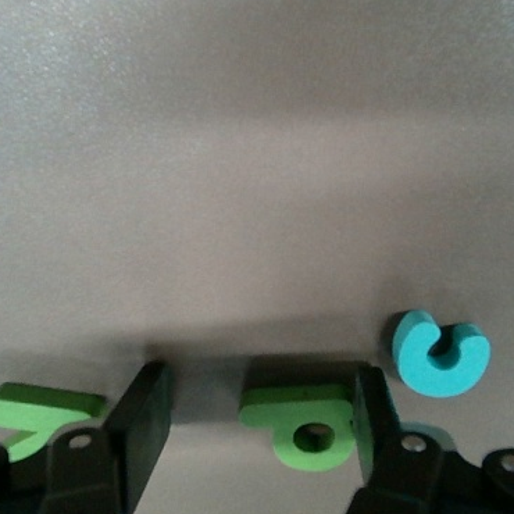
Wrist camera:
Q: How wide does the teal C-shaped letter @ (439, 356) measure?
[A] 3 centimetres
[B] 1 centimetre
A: [A]
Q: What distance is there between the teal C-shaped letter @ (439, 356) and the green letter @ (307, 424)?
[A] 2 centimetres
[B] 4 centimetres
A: [B]
